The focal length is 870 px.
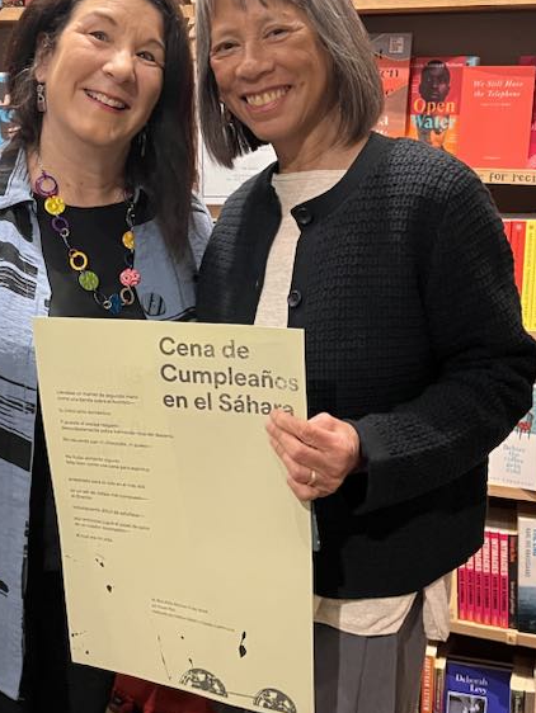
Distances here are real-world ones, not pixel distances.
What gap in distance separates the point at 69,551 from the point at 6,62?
74 cm

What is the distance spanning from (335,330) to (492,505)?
141 cm

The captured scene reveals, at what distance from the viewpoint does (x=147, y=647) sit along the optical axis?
120cm

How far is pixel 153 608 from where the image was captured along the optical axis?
1.17 m

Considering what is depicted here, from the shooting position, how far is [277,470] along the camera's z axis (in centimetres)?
103

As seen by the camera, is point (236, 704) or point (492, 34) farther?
point (492, 34)

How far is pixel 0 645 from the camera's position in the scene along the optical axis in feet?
4.10

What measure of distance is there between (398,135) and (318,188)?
1.02 metres

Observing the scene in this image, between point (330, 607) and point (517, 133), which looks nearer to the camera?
point (330, 607)

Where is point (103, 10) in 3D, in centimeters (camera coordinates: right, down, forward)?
(-23, -49, 120)

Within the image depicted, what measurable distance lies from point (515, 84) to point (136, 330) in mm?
1319

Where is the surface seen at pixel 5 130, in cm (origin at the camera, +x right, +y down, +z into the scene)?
(-41, -36, 132)

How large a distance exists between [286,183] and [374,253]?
181 millimetres

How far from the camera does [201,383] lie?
1.02 metres

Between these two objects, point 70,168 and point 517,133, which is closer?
point 70,168

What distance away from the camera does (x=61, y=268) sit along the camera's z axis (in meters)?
1.23

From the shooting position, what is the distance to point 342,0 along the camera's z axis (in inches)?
44.9

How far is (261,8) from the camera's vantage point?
1117 mm

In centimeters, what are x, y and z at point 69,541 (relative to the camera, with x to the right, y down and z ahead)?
(-27, 25, 117)

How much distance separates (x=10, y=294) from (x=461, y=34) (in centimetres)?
157

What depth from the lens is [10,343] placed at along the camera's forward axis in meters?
1.15
